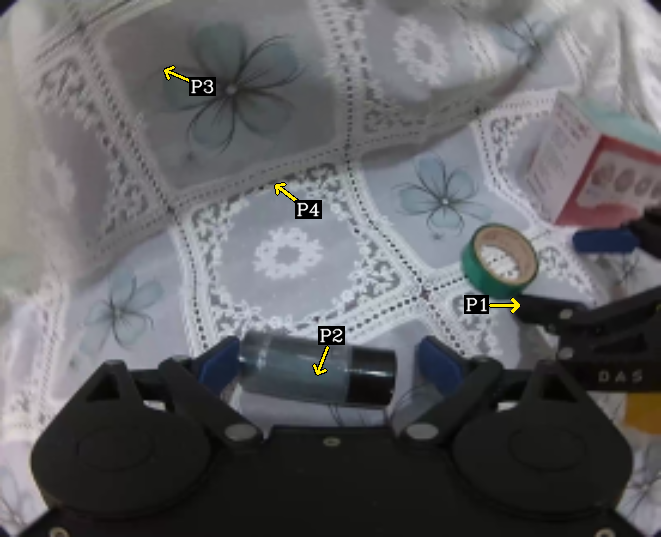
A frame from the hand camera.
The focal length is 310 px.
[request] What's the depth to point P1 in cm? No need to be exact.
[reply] 15 centimetres
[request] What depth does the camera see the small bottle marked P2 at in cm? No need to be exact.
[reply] 12 centimetres
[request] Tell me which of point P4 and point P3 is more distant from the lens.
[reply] Point P4
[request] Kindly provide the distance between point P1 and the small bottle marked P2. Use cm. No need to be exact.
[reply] 12 centimetres
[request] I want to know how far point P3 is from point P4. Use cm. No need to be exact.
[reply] 11 centimetres
